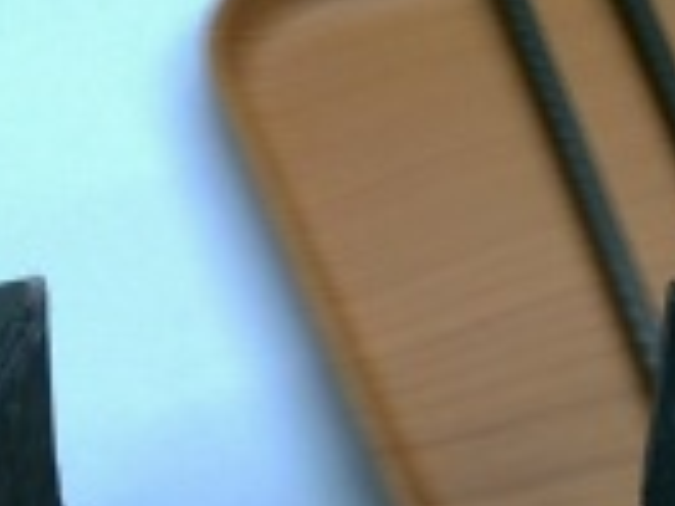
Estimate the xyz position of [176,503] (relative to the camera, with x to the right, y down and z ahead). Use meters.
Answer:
(-0.026, 0.040, 0.172)

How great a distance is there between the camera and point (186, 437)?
0.179 m

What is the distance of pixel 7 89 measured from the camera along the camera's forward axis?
220 millimetres

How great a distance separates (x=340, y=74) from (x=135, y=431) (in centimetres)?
8.8

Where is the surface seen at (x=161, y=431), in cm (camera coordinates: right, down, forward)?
(-2.9, 2.9, 17.9)

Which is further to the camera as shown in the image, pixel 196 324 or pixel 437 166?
pixel 437 166

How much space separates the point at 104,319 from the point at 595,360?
0.084 m

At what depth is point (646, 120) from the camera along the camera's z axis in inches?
8.94

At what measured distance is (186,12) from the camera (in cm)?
24.2

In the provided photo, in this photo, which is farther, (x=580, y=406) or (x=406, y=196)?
(x=406, y=196)

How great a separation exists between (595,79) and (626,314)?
0.194 ft

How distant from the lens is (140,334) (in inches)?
7.47

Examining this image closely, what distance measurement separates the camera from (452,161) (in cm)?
21.6

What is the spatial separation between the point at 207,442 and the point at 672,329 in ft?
0.310

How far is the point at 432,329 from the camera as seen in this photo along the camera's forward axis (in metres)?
0.191

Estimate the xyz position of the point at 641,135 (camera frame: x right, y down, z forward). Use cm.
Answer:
(5.9, -2.2, 22.4)

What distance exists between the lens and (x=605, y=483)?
176mm

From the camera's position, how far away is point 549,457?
177 mm

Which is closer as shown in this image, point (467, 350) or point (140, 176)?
point (467, 350)

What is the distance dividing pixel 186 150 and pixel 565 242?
0.074m

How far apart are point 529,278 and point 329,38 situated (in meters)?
0.069
